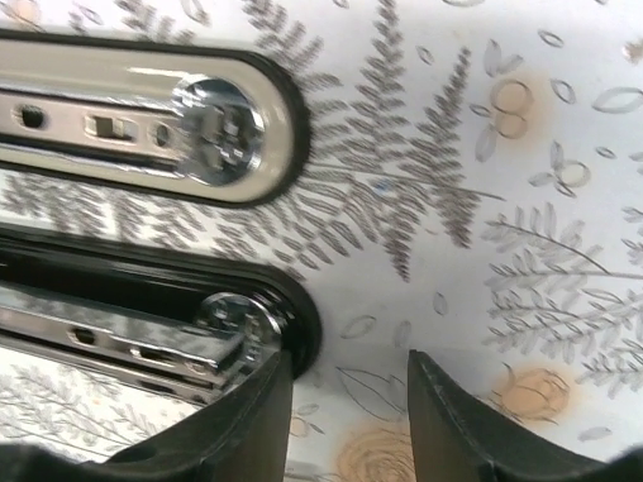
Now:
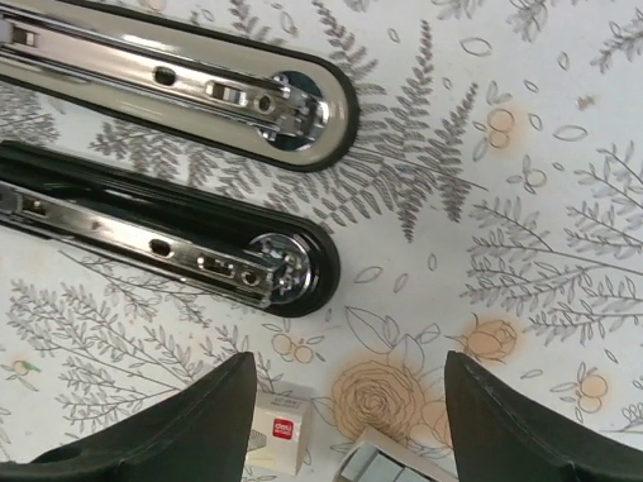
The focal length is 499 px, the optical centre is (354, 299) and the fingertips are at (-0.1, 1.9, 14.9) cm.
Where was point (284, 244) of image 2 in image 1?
[240, 307]
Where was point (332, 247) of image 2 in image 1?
[304, 298]
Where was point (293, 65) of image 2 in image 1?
[205, 68]
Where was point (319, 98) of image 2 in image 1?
[250, 106]
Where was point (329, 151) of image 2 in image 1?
[275, 177]
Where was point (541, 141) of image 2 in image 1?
[575, 118]
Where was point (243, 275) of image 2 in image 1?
[186, 363]
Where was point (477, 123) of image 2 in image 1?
[477, 106]
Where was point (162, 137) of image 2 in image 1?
[76, 185]
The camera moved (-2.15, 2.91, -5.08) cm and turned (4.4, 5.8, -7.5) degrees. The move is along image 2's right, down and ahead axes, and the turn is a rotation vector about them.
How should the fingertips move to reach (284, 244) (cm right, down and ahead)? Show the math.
In image 1: (240, 307)
Lens distortion: small
With the camera's turn undone = (240, 307) rotated by (-4.4, -5.8, 7.5) degrees = (182, 327)
Parallax in x = 182 − 284 = -102 px
Pixels from centre = 182 − 354 = -172 px
Depth = (focal length × move right − pixels from centre × move ahead) / parallax = (499 × (-2.15) − (-172) × (-5.08)) / (-102) = (-1072.85 − 873.76) / (-102) = -1946.61 / (-102) = 19.1 cm
Right of the camera = (x − centre x) × depth / focal length = (284 − 354) × 19.1 / 499 = -2.7 cm
Down from the camera = (y − centre y) × depth / focal length = (244 − 299) × 19.1 / 499 = -2.1 cm
From the fingertips = (right, down, depth) − fingertips = (-2.7, -2.1, 19.1) − (-0.1, 1.9, 14.9) = (-2.6, -4.0, 4.2) cm
Between the fingers? no
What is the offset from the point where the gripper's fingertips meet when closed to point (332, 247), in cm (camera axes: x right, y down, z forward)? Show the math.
In image 1: (304, 298)
Lens distortion: small
With the camera's turn undone = (304, 298) rotated by (-4.4, -5.8, 7.5) degrees = (250, 327)
Parallax in x = 250 − 332 = -82 px
Pixels from centre = 250 − 354 = -104 px
Depth = (focal length × move right − pixels from centre × move ahead) / parallax = (499 × (-2.15) − (-104) × (-5.08)) / (-82) = (-1072.85 − 528.32) / (-82) = -1601.17 / (-82) = 19.5 cm
Right of the camera = (x − centre x) × depth / focal length = (332 − 354) × 19.5 / 499 = -0.9 cm
Down from the camera = (y − centre y) × depth / focal length = (247 − 299) × 19.5 / 499 = -2.0 cm
From the fingertips = (right, down, depth) − fingertips = (-0.9, -2.0, 19.5) − (-0.1, 1.9, 14.9) = (-0.8, -3.9, 4.6) cm
Between the fingers? no
